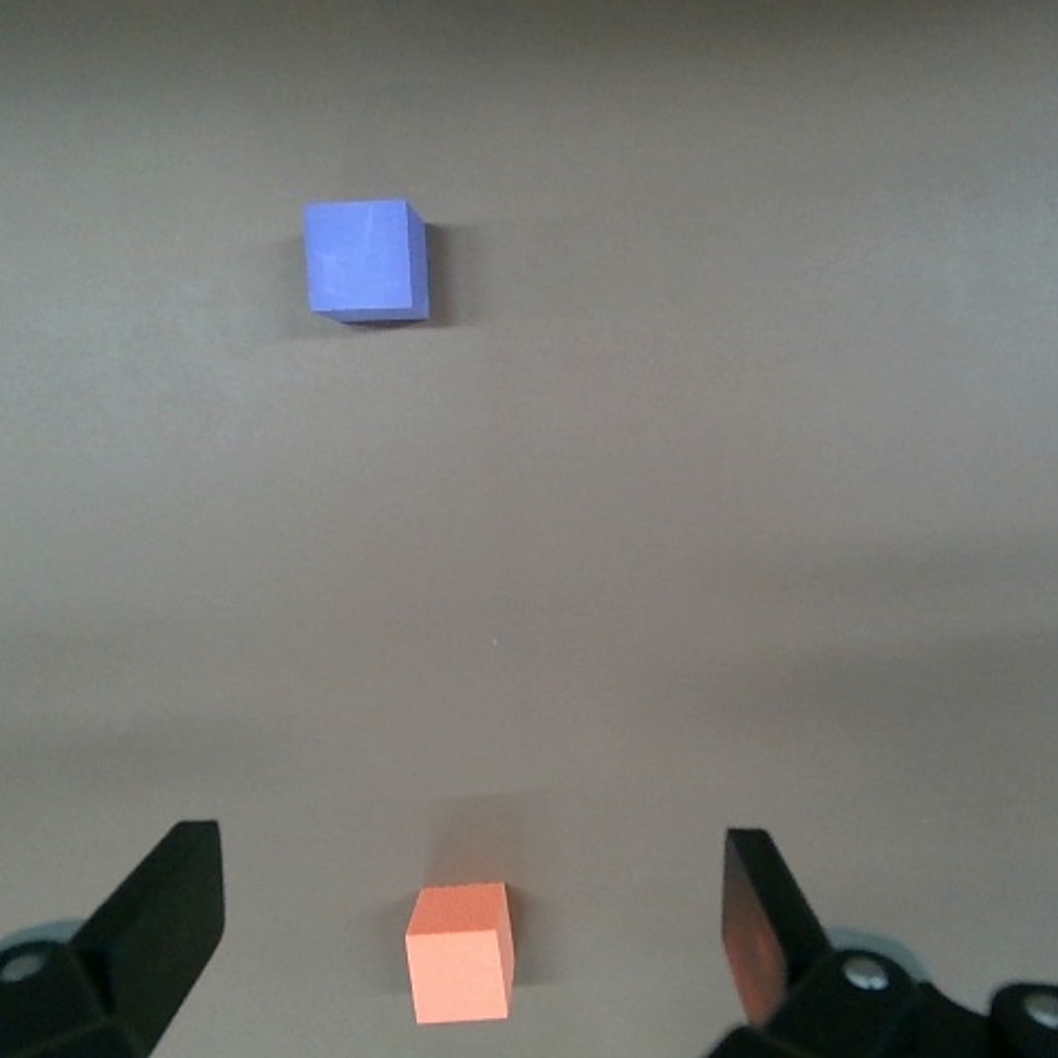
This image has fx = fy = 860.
1. Can the hand, opened 7 inches, get around the blue block near (366, 247)?
yes
2. How long would a straight line from the orange block near (459, 926) to the blue block near (366, 247) be in inches? Tell me briefly.
approx 16.8 inches
3. Give the depth of the blue block near (366, 247) relative to the camera. (in inches) Answer in a sentence.
That's 19.0 inches.
